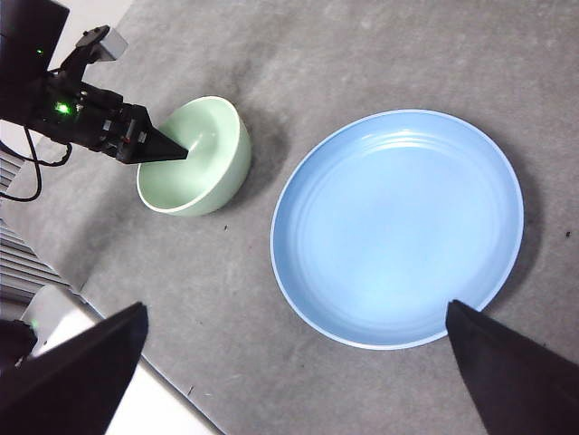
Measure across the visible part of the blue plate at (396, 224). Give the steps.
Actual size ≈ 19.5 cm
Edges: (290, 304), (502, 153)
Apparent size = √((502 - 290)² + (304 - 153)²) = 260 px
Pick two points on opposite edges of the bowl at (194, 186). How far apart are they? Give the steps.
Actual size ≈ 13.0 cm
Edges: (169, 213), (229, 102)
Apparent size = √((229 - 169)² + (213 - 102)²) = 126 px
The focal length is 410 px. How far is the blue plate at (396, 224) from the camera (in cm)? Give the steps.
Distance from the camera = focal length · actual size / apparent size = 410 · 19.5 / 260 = 30.8 cm
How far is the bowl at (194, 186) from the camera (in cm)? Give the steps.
Distance from the camera = focal length · actual size / apparent size = 410 · 13.0 / 126 = 42.3 cm
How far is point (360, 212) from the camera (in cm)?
35.2
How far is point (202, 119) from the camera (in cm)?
46.7
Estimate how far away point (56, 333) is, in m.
0.490
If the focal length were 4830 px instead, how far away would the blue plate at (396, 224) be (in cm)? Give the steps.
Distance from the camera = focal length · actual size / apparent size = 4830 · 19.5 / 260 = 362.2 cm
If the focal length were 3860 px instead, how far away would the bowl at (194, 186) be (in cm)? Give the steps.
Distance from the camera = focal length · actual size / apparent size = 3860 · 13.0 / 126 = 398.3 cm
